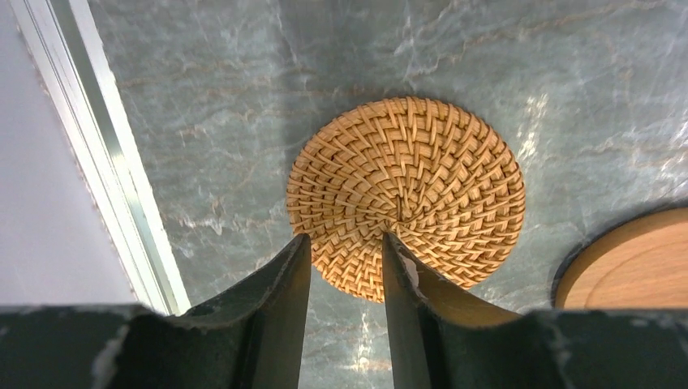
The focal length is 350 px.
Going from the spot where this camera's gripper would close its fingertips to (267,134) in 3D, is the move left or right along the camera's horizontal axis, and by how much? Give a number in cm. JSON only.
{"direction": "left", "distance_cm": 3.1}

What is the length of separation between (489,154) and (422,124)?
0.027 meters

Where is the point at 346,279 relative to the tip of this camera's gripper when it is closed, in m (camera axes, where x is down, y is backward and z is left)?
(0.020, -0.010, 0.000)

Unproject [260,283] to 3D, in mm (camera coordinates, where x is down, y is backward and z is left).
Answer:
(23, -91, 23)

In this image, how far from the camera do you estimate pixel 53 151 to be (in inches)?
7.74

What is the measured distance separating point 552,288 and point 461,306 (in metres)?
0.117

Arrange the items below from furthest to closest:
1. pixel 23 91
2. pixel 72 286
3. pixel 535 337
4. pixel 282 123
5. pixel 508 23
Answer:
pixel 72 286
pixel 23 91
pixel 282 123
pixel 508 23
pixel 535 337

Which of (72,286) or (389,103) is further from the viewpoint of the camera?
(72,286)

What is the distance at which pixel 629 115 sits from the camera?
4.78 inches

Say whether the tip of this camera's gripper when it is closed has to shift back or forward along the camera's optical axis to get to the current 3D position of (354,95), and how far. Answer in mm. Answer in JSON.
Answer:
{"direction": "back", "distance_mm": 21}

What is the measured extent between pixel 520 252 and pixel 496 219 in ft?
0.095

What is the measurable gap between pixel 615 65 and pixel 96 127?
0.214 metres

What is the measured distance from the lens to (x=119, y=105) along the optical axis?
14.1 cm

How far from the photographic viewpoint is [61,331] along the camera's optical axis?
3.3cm

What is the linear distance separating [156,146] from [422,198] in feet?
0.370

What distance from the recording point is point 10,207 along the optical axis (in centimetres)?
17.6

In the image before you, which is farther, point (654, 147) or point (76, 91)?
point (76, 91)

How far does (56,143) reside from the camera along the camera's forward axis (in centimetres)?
19.8

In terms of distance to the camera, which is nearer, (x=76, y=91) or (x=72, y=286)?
(x=76, y=91)

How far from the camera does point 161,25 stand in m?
0.123

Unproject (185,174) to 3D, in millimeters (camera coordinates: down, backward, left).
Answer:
(-9, -153, 72)

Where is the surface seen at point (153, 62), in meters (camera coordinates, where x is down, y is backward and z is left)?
(-0.050, -0.130, 0.073)

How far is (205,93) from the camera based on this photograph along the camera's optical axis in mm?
134

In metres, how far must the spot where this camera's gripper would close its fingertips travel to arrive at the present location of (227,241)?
0.061

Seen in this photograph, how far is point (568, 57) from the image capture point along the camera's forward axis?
4.50 inches

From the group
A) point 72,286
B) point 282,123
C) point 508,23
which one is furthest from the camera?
point 72,286

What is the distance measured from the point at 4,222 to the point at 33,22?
0.100m
